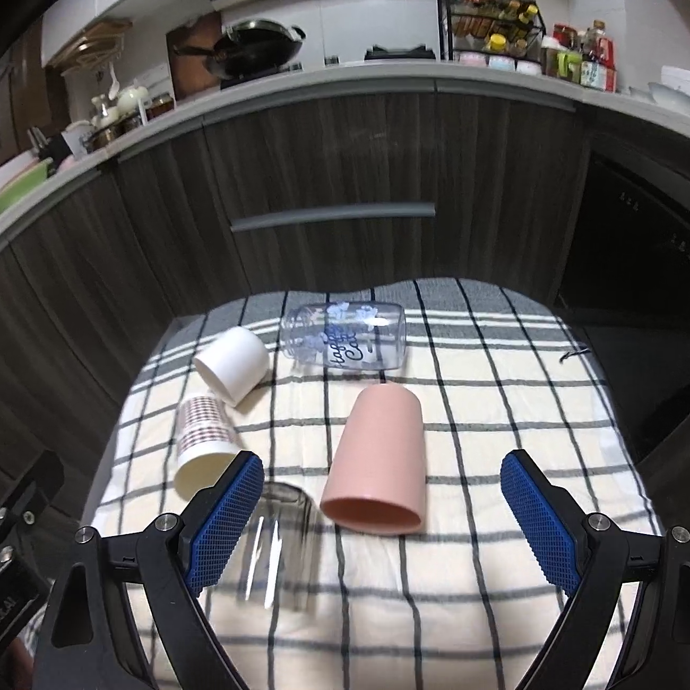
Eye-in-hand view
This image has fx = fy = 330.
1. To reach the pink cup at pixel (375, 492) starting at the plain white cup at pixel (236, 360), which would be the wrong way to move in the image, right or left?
Left
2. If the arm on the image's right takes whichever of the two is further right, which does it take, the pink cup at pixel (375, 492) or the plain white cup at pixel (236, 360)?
The pink cup
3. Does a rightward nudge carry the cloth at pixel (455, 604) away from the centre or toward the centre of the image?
Away from the centre
